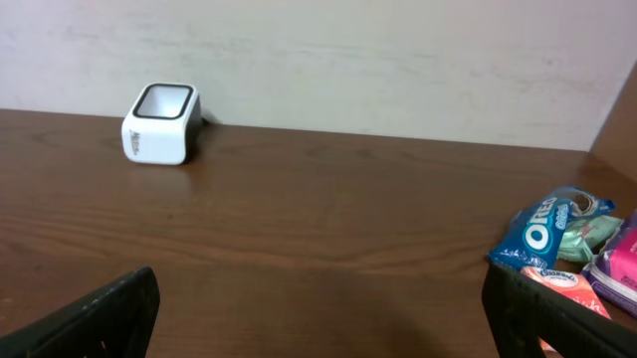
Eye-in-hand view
(1) Pixel (155, 160) from pixel (509, 182), distance, in cm?
Solution: 53.3 cm
(2) Pixel (102, 14) from pixel (326, 245), distance, in cm?
Solution: 51.5 cm
(3) Pixel (592, 111) from pixel (343, 289), distance, in cm?
Solution: 62.3 cm
(4) Which has the larger depth value, pixel (155, 160) or pixel (326, 245)?
Solution: pixel (155, 160)
(5) Where along the depth axis is pixel (509, 182), counting from the camera, in cm?
Solution: 50.0 cm
(6) How much distance separates the camera from pixel (520, 24), in cm?
Solution: 52.9 cm
(7) How far back from the lens is pixel (592, 111), in cm?
Solution: 60.2 cm
